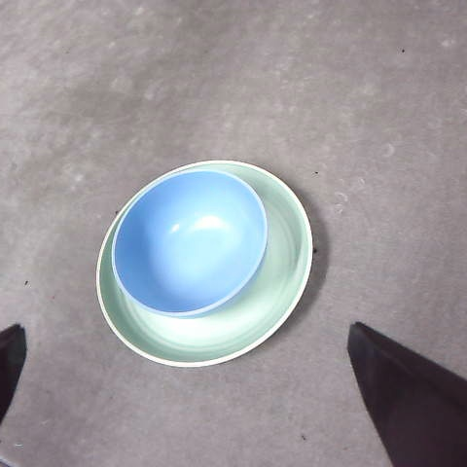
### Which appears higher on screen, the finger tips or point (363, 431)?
the finger tips

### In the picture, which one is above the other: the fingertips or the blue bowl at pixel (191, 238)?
the blue bowl at pixel (191, 238)

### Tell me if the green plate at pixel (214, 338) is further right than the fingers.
yep

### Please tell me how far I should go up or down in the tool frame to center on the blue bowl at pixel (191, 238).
3.5 in down

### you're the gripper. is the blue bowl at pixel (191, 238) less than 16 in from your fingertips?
yep

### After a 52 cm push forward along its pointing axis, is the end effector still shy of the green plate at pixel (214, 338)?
nope

